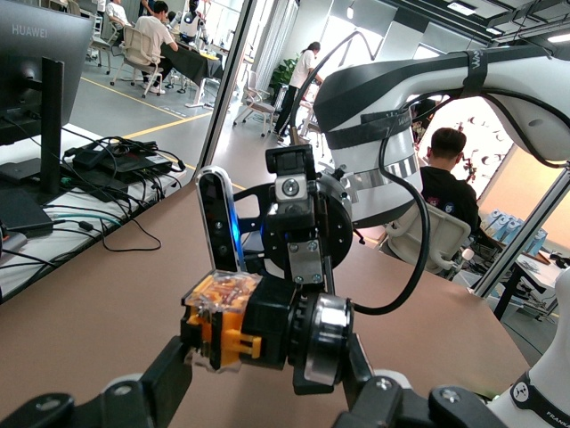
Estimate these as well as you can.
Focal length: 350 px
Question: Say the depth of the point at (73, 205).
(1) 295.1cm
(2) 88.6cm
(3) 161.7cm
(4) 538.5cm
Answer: (2)

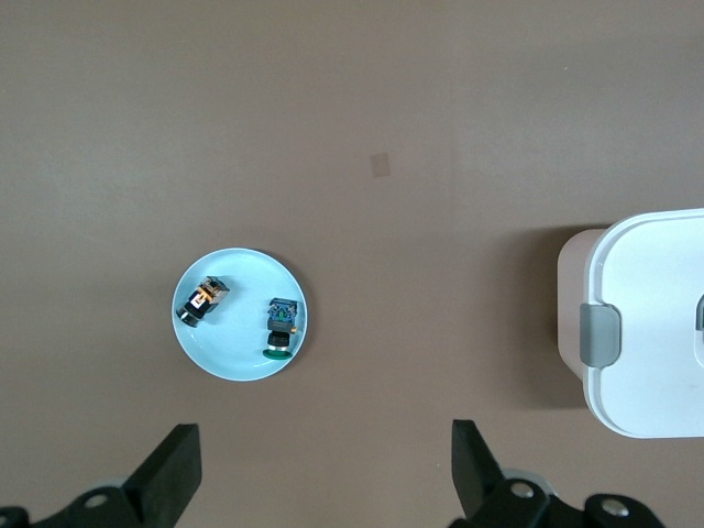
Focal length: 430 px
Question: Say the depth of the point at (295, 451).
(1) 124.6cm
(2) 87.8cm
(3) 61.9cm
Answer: (3)

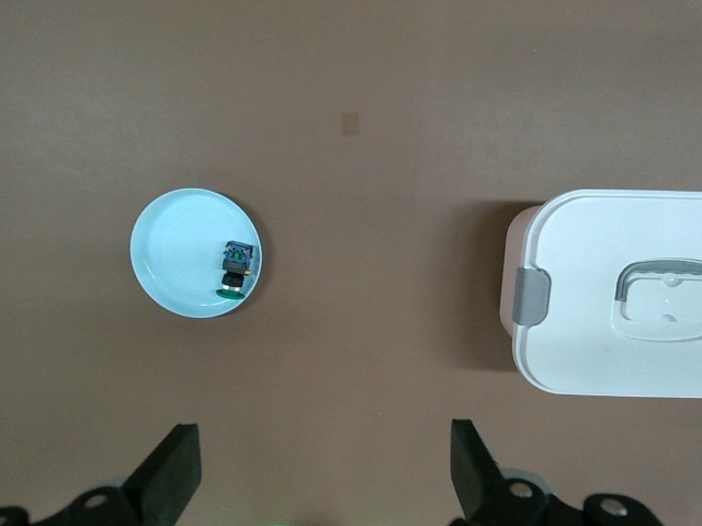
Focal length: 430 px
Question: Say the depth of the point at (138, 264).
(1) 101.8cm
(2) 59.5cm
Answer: (2)

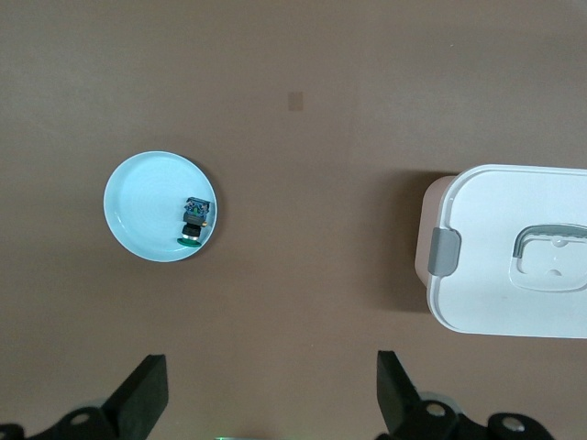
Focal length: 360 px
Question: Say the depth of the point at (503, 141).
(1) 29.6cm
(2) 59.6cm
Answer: (2)

